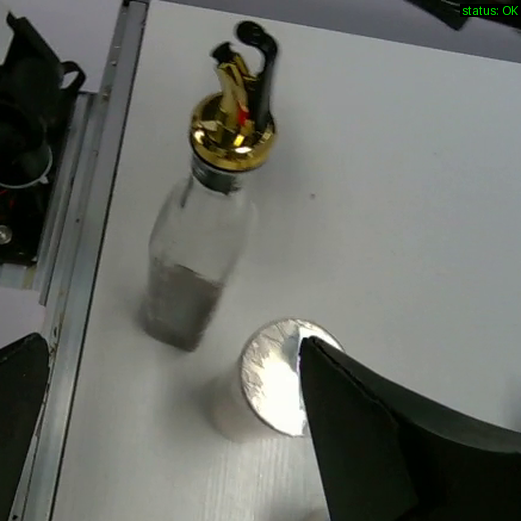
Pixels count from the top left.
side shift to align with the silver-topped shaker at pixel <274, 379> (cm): 5.2 right
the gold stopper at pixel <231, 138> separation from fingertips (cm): 8.6
